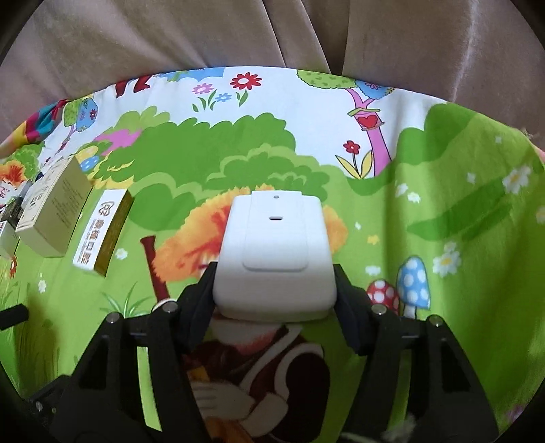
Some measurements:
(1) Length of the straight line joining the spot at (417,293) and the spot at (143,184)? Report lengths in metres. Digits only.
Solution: 0.234
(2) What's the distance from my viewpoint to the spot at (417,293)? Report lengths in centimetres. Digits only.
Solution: 8.7
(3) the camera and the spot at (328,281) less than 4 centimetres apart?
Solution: No
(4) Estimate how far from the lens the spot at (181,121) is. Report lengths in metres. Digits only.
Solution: 0.237
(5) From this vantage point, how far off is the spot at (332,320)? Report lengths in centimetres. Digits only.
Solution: 10.4
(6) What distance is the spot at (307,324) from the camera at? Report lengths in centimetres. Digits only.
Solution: 10.4
